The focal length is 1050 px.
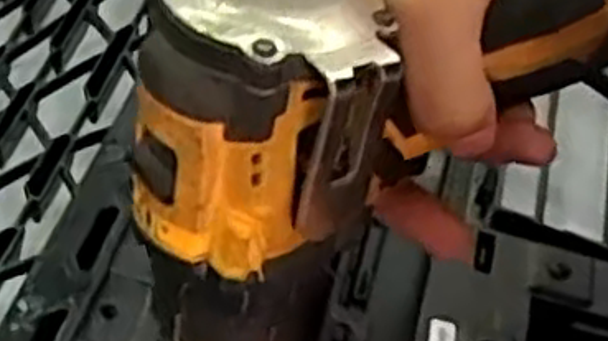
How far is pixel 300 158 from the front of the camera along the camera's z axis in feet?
0.861

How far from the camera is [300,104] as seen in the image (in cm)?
25.3

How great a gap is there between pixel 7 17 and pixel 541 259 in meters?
0.325

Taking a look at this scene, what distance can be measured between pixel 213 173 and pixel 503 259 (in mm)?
248

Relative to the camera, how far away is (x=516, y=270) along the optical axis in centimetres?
47.8

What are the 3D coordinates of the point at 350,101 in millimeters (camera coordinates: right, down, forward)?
(11, -16, 247)

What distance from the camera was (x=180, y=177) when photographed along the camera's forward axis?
10.44 inches

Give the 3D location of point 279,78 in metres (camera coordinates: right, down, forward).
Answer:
(-0.006, -0.021, 0.244)

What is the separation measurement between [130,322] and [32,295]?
52 mm

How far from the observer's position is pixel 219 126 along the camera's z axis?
0.255m

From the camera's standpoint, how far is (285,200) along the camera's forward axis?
0.269 meters

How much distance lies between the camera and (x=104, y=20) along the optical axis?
0.559m

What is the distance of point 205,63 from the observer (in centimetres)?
25.0

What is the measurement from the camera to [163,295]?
302 millimetres

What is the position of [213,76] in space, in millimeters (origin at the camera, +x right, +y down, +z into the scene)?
(-22, -23, 251)

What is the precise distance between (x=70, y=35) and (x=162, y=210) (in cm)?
30.7
